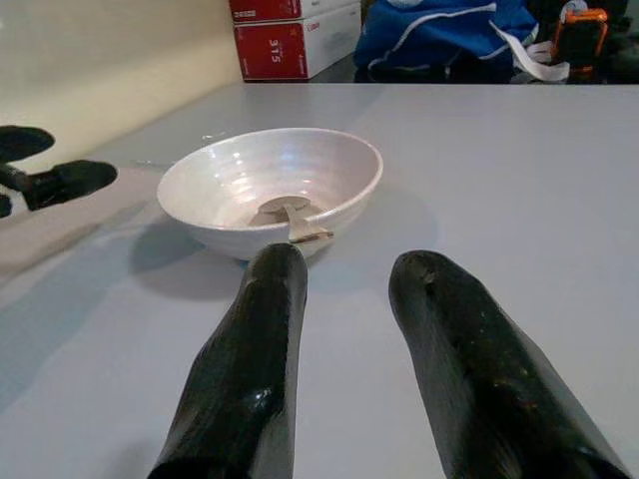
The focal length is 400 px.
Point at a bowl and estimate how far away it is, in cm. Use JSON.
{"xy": [272, 191], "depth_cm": 34.6}
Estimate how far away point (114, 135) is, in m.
0.58
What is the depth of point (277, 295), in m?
0.07
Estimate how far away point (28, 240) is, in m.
0.36
